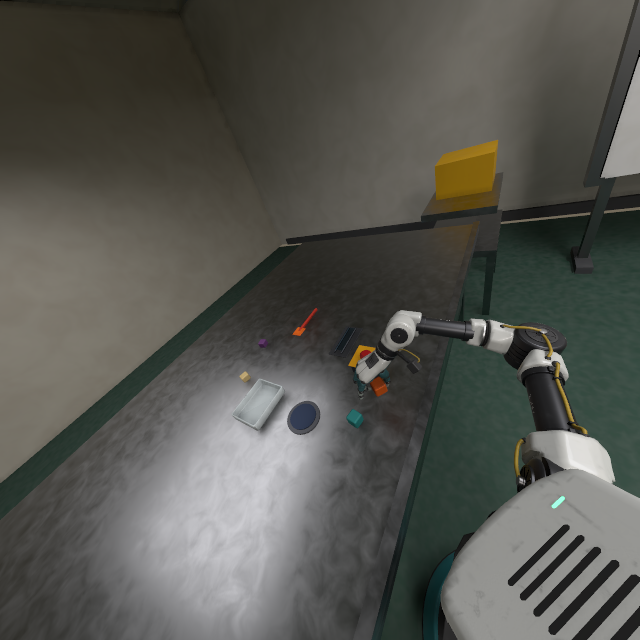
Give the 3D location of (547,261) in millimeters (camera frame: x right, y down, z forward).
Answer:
(2130, -548, 2291)

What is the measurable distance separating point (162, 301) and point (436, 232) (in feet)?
11.764

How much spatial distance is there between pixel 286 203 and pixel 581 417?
15.266 ft

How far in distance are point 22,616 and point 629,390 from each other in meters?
2.660

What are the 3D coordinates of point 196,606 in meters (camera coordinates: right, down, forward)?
(-0.295, 0.684, 0.584)

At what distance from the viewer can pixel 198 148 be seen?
12.153 feet

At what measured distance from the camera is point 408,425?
73.8 cm

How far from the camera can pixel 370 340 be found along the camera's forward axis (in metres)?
1.056

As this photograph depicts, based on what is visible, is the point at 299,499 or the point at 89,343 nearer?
the point at 299,499

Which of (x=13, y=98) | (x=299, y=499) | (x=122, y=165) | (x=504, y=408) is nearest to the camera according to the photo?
(x=299, y=499)

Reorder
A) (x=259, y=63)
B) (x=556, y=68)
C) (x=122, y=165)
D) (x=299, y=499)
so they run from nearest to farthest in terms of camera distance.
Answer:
(x=299, y=499), (x=556, y=68), (x=122, y=165), (x=259, y=63)

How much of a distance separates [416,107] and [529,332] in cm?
335.7

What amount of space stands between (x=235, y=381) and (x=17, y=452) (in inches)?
128.60

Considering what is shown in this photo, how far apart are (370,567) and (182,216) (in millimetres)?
4283

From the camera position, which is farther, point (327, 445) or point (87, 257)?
point (87, 257)

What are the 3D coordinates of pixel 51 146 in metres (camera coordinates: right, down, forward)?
(-2.769, -1.790, 2.524)

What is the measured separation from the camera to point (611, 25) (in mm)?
1914

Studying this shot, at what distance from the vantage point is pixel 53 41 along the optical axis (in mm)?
2468

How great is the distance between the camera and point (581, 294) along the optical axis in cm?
190.2

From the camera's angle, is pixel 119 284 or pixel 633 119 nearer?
pixel 633 119

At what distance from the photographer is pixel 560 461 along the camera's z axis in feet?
1.202

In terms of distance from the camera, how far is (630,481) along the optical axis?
109.2 centimetres

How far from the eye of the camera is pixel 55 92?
251.1 cm
